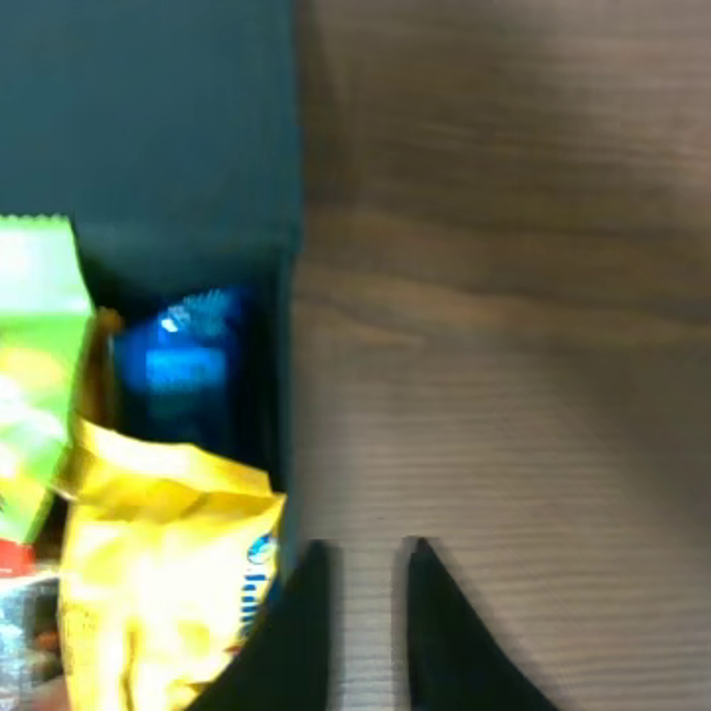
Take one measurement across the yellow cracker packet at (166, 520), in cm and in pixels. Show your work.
Physical size: about 4.8 cm
Edge pixels: (72, 510), (275, 532)
Apparent size = sqrt((275 - 72)^2 + (532 - 510)^2) = 204 px
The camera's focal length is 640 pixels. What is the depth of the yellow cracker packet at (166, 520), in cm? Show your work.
Depth = focal length * physical size / apparent size = 640 * 4.8 / 204 = 15.1 cm
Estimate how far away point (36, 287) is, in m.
0.15
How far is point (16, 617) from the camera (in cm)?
14.2
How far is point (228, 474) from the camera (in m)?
0.15
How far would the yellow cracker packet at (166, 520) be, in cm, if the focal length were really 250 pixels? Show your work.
Depth = focal length * physical size / apparent size = 250 * 4.8 / 204 = 5.9 cm
